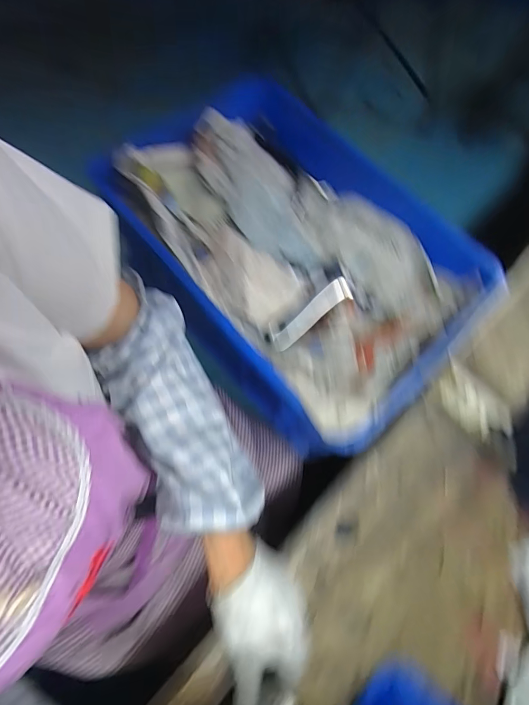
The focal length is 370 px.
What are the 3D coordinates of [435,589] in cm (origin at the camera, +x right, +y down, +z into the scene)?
(18.2, 25.2, 39.2)

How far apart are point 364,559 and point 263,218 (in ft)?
1.559

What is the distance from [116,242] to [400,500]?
0.392m

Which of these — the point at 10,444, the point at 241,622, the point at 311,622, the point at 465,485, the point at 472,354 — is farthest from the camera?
the point at 472,354

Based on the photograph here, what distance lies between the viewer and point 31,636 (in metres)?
0.235

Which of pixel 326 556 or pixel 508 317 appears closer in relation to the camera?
pixel 326 556

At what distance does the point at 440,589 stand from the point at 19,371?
44.4cm

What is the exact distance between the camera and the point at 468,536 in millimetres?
410

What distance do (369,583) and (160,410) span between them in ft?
0.938

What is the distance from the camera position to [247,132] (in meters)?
0.629

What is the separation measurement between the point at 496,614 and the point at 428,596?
7.5cm

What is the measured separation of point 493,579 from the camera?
0.400 metres

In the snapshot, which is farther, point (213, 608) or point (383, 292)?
point (383, 292)

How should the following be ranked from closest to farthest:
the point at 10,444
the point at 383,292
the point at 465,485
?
the point at 10,444
the point at 465,485
the point at 383,292

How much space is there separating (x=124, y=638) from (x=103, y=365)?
380 mm

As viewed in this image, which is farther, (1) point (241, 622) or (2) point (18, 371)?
(1) point (241, 622)

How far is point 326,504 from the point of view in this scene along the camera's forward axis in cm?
40.9

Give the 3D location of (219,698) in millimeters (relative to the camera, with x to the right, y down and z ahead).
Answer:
(-41, 320, 341)

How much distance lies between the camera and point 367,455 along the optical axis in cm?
43.5

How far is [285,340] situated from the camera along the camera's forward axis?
20.12 inches

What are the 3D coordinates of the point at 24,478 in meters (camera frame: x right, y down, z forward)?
(-0.134, 0.070, 0.206)

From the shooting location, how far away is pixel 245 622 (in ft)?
0.969

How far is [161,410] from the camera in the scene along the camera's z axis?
1.073 feet
